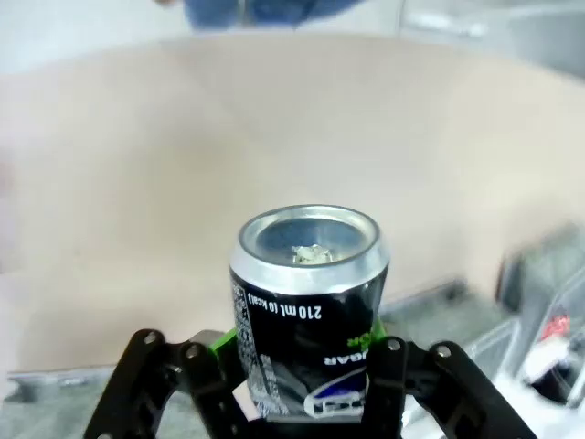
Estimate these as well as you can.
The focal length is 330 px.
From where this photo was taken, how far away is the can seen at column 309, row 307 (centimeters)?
9.3
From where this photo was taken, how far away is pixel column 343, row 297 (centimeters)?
9.3
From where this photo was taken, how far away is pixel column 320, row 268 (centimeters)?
9.4
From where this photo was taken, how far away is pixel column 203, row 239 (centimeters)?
29.3
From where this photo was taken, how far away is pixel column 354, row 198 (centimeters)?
34.8
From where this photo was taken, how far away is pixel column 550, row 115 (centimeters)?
51.6
